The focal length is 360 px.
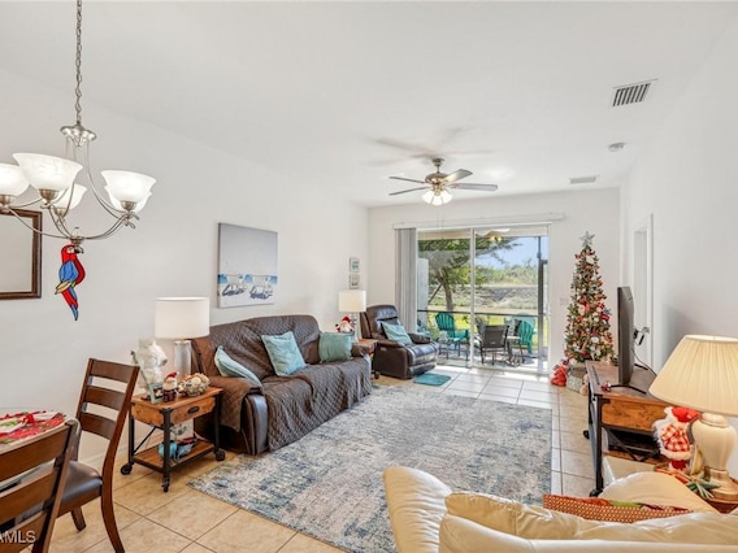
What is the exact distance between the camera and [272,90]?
8.39 ft

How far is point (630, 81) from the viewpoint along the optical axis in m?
2.45

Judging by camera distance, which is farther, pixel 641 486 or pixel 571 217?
pixel 571 217

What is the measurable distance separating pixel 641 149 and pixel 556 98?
1.70 metres

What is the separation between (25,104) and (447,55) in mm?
2761

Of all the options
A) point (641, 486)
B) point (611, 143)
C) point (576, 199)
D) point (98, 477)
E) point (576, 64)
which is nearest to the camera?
point (641, 486)

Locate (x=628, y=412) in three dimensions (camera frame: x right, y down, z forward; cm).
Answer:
(164, 86, 234)

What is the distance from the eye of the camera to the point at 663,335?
299 centimetres

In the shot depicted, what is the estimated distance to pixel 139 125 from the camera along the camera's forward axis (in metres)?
3.05

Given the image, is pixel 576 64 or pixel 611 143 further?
pixel 611 143

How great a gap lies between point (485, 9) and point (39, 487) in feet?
8.81

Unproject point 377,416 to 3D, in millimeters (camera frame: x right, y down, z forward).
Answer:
(88, 1484, 3869)

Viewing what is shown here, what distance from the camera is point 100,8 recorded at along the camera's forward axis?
5.83 ft

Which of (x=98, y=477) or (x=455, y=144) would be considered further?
(x=455, y=144)

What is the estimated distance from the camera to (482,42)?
2036 mm

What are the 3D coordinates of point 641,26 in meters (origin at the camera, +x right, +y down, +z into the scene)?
(1.41, -1.30, 1.92)

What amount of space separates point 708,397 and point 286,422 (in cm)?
276

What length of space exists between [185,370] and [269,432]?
0.85m

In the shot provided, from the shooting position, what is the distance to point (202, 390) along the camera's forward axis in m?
2.84

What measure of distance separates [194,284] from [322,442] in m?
1.92

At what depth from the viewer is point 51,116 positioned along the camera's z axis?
251cm

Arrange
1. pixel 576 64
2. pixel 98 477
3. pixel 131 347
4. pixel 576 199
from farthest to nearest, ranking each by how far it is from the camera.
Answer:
pixel 576 199
pixel 131 347
pixel 576 64
pixel 98 477

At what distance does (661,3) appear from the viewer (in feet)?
5.77
